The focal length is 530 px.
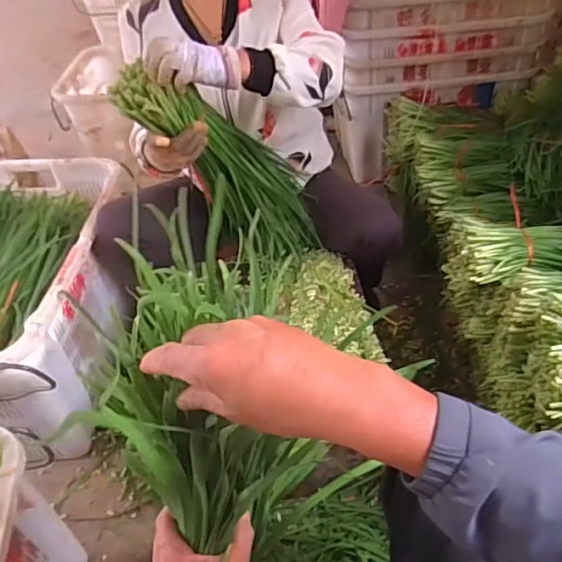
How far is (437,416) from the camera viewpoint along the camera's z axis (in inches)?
13.09

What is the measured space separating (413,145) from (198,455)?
131.9 centimetres

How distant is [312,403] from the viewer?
329mm

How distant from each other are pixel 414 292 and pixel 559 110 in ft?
2.16

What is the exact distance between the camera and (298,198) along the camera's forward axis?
1.26 m

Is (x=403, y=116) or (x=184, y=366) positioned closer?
(x=184, y=366)

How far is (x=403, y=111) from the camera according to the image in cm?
165.4

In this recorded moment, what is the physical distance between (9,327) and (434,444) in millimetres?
999

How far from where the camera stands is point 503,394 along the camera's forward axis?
0.88 metres

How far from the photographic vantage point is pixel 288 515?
3.375 ft

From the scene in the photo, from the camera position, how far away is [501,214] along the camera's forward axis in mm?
1372

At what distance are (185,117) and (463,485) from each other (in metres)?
0.83

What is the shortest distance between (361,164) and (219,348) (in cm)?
167.3

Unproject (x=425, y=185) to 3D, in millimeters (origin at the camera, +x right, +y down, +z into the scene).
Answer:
(415, -264, 1482)

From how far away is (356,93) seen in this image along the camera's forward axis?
5.633 ft

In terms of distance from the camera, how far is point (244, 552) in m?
0.50

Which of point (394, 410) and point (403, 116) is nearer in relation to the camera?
point (394, 410)

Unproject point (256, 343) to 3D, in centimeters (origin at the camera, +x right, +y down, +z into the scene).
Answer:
(-1.3, 4.1, 34.1)

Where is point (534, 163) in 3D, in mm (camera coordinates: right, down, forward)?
(701, -322, 1401)

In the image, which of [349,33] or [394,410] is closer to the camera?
[394,410]

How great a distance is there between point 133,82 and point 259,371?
740 mm
